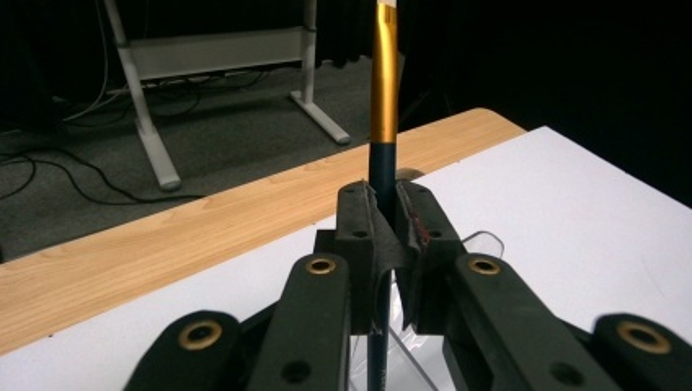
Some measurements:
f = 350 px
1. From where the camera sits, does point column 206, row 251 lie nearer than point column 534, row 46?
yep
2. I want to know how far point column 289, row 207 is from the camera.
approximately 36.8 cm
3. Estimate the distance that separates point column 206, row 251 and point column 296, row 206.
approximately 10.0 cm
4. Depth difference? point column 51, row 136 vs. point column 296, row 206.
approximately 107.2 cm
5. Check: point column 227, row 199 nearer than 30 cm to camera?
nope
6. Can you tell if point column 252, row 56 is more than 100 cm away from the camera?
yep
